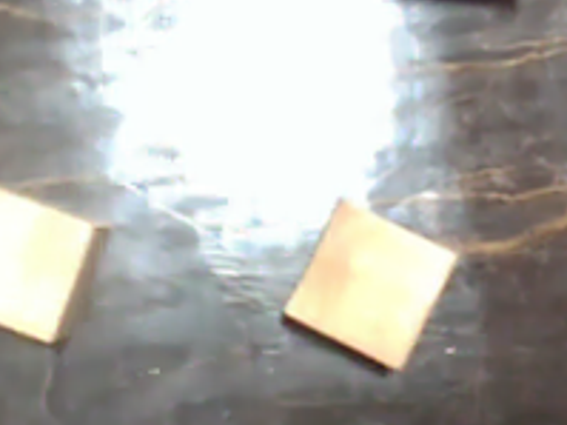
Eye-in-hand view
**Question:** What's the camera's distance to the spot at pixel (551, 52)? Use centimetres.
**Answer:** 33.4

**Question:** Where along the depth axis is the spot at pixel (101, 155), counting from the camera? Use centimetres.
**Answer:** 32.9

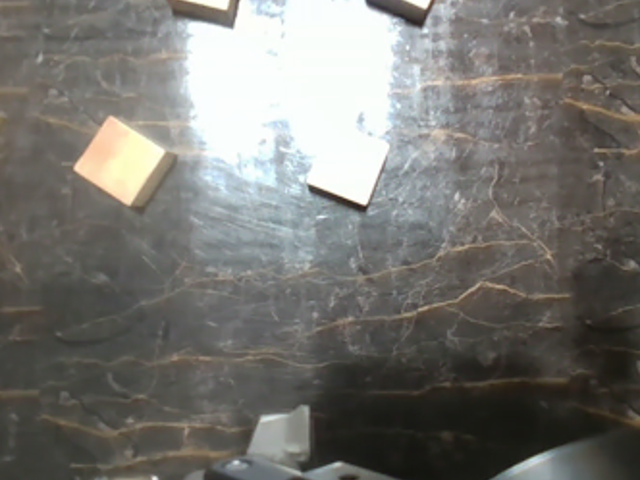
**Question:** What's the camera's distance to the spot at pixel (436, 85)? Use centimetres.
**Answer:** 42.0

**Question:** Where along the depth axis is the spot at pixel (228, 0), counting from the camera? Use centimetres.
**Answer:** 39.2

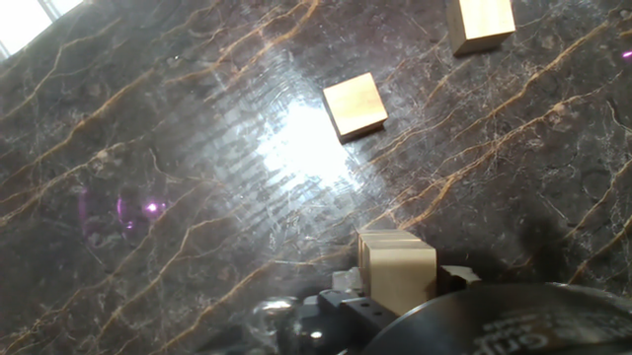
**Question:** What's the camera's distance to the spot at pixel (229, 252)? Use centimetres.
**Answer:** 28.8

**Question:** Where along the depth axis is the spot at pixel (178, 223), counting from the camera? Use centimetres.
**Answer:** 29.0

